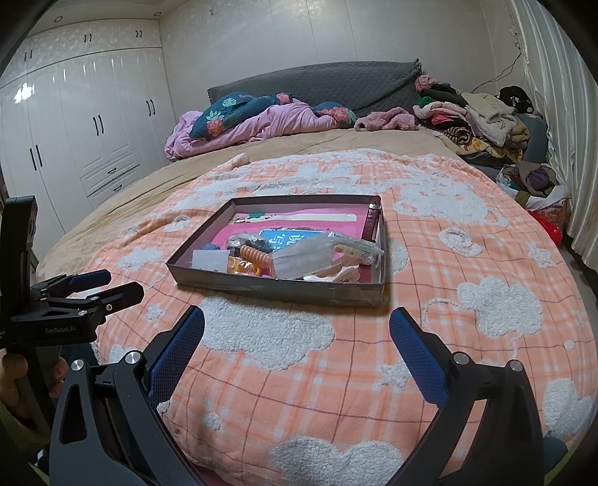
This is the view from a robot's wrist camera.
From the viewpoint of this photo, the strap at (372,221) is 29.9 cm away.
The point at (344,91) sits 169.4 cm from the camera.
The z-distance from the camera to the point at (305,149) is 100.6 cm.
